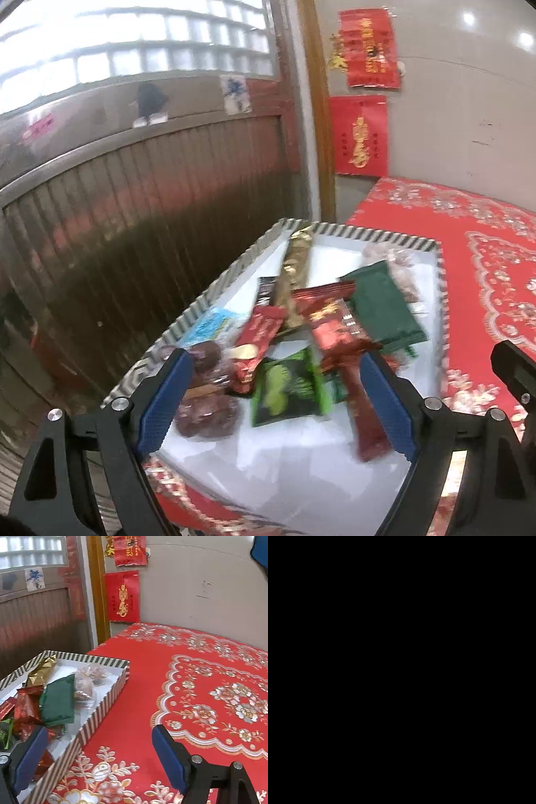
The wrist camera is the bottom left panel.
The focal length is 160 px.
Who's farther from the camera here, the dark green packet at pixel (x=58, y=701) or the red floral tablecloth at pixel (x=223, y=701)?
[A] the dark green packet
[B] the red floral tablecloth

[B]

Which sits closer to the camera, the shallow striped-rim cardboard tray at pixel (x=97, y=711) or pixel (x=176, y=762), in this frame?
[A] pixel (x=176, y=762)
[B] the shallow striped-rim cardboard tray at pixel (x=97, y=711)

[A]

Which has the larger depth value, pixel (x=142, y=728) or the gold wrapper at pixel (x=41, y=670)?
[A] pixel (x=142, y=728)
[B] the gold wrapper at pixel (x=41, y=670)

[B]

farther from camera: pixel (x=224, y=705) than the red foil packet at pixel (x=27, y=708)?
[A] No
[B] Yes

[B]

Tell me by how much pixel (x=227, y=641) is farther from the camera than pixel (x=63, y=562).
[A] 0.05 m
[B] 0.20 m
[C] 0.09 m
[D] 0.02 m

[C]

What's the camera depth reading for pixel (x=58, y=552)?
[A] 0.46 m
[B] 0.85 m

[A]

